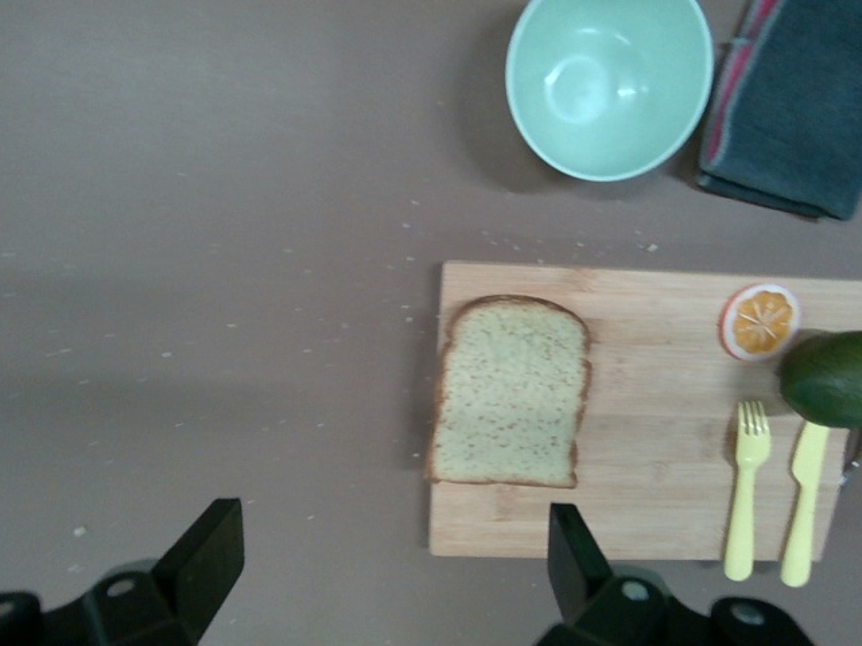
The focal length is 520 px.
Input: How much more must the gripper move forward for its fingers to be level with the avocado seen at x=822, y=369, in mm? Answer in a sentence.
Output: Along the tool axis, the avocado seen at x=822, y=369 sits beyond the tool tip by 178 mm.
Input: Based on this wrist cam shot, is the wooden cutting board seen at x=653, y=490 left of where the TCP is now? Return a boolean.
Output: False
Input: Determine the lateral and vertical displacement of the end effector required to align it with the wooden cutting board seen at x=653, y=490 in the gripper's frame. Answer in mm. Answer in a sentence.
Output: In the gripper's frame, pointing the fingers straight at the wooden cutting board seen at x=653, y=490 calls for a shift of 187 mm right and 99 mm down.
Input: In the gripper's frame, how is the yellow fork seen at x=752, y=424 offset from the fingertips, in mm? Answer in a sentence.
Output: In gripper coordinates, the offset from the fingertips to the yellow fork seen at x=752, y=424 is 252 mm right, 41 mm down and 219 mm forward.
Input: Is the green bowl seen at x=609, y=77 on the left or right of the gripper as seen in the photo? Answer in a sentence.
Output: Relative to the end effector, the green bowl seen at x=609, y=77 falls on the right.
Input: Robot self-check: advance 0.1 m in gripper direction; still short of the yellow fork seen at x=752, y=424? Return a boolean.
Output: True
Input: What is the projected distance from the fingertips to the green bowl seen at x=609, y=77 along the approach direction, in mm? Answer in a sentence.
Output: The along-axis distance from the fingertips to the green bowl seen at x=609, y=77 works out to 192 mm.
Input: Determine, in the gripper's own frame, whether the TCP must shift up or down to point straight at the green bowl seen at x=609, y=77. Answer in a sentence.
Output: In the end effector's frame, the vertical direction toward the green bowl seen at x=609, y=77 is up.
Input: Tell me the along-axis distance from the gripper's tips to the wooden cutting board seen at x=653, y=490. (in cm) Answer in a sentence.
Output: To be level with the wooden cutting board seen at x=653, y=490, the gripper must still advance 23.5 cm.
